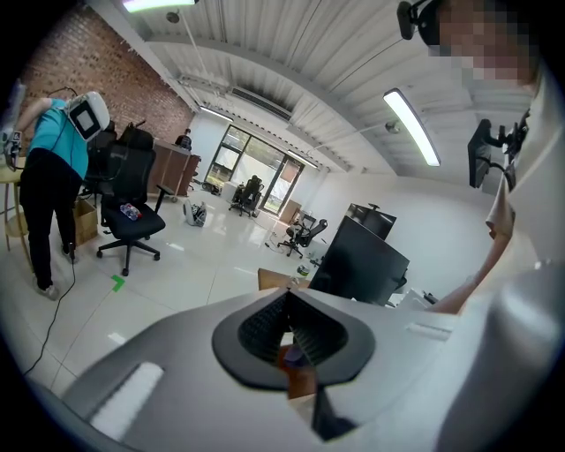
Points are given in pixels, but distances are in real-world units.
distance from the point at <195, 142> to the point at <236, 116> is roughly 1.75 m
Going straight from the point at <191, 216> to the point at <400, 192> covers 3.84 m.
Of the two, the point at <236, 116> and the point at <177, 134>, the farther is the point at <236, 116>.
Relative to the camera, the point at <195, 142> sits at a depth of 3.88 m.
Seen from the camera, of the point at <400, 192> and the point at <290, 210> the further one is the point at <290, 210>.
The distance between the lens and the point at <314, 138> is 3.22 m.
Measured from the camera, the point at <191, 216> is 1.85 m away.
